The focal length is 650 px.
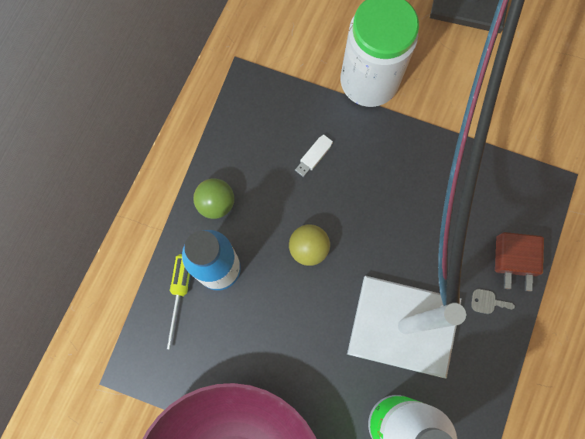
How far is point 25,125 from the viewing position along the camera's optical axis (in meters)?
1.05

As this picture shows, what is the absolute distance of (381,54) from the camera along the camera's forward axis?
60.8 cm

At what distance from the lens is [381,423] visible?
58.2 centimetres

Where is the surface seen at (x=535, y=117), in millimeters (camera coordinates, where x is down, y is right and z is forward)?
(-115, 272, 734)

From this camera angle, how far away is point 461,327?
0.69 m

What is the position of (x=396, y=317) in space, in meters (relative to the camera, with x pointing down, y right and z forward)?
(0.101, 0.107, 0.671)

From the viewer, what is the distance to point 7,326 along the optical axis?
130.0 cm

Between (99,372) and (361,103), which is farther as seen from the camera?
(361,103)

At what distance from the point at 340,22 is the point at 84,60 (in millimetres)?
573

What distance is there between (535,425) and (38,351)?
3.938 feet

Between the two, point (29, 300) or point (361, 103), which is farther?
point (29, 300)

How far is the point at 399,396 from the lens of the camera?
2.104 ft

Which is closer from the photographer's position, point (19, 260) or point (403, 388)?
point (403, 388)

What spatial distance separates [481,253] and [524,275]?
0.05m

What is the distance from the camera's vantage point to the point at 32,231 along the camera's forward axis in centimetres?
122.7

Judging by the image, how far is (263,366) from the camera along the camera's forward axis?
2.216 ft

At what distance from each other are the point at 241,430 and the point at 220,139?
0.31 m
